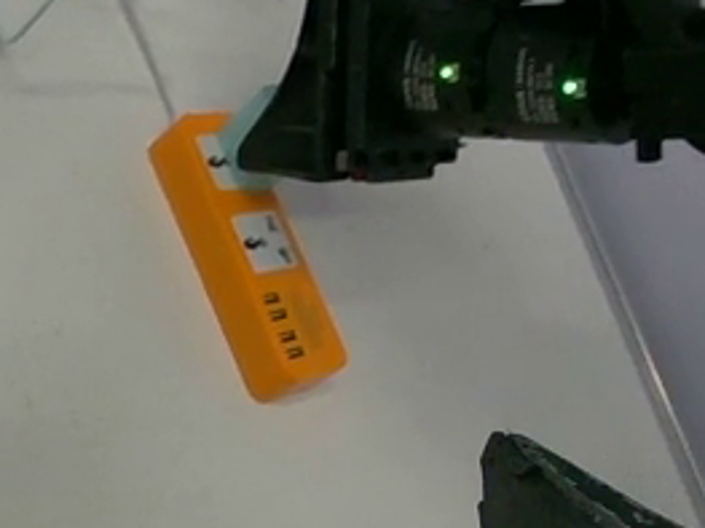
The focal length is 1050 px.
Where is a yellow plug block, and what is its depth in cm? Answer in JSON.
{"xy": [237, 231], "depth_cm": 55.1}
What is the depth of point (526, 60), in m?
0.42
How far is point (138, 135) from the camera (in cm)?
58.5
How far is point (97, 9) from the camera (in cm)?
60.6
